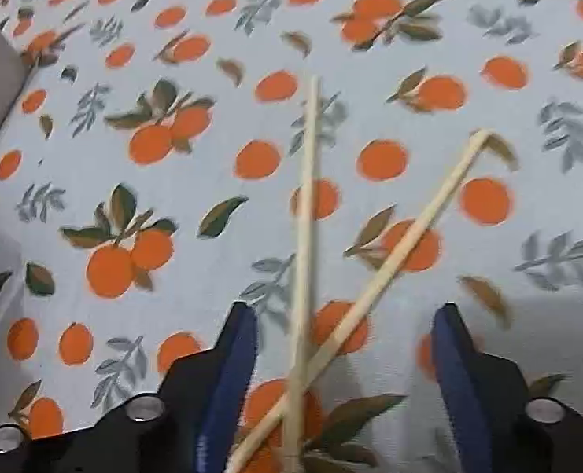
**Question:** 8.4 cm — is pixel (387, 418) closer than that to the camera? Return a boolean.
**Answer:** False

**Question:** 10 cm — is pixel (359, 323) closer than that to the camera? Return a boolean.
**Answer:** False

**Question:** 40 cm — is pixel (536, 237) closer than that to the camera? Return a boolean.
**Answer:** True

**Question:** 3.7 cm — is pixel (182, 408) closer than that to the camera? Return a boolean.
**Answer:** False

